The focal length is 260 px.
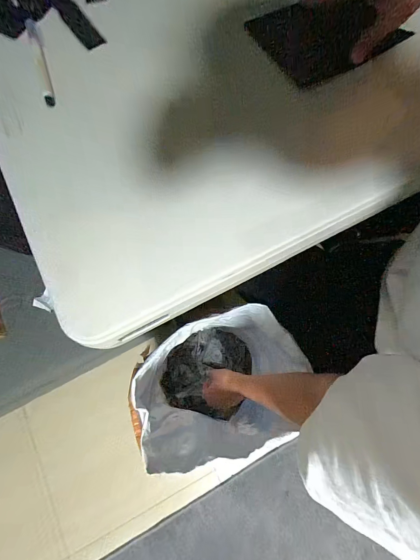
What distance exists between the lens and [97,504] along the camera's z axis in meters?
0.85

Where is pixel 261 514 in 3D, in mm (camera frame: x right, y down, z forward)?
(163, 738, 837)

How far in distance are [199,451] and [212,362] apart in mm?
435

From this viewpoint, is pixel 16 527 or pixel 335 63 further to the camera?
pixel 16 527

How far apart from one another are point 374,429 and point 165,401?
69.2cm

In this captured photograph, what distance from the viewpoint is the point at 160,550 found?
2.687 ft

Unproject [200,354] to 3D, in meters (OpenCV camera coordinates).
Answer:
(-0.031, 0.245, 0.867)

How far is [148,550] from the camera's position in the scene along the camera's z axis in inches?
32.23

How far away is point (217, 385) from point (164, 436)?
0.530 ft

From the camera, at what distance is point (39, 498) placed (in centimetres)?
84.1

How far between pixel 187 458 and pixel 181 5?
2.628ft

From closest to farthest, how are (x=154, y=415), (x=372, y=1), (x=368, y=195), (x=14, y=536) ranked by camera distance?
(x=368, y=195) < (x=372, y=1) < (x=154, y=415) < (x=14, y=536)

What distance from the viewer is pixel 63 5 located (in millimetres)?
356

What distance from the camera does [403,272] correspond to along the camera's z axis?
1.164 ft

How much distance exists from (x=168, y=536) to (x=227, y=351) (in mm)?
595

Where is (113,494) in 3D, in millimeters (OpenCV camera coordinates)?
(-315, 701, 863)

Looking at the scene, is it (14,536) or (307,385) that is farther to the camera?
(14,536)

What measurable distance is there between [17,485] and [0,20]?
115.5 cm

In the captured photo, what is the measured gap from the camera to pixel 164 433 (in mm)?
524

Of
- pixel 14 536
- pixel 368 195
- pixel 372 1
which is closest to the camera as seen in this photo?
pixel 368 195

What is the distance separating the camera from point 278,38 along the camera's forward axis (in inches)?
13.63

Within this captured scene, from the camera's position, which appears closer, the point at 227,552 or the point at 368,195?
the point at 368,195

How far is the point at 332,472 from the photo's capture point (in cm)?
23.4
